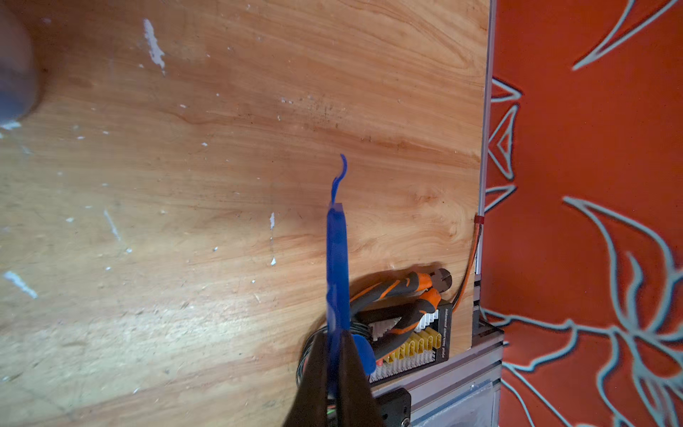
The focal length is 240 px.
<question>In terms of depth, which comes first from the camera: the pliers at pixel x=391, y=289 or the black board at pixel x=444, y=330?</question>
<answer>the pliers</answer>
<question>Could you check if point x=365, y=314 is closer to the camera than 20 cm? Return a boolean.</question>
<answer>false</answer>
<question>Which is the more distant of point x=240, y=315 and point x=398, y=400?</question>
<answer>point x=398, y=400</answer>
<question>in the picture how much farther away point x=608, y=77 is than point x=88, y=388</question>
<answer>12.8 cm</answer>
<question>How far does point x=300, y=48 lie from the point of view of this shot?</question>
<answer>20.8 cm</answer>
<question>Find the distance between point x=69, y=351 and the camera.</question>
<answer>15.0 cm</answer>
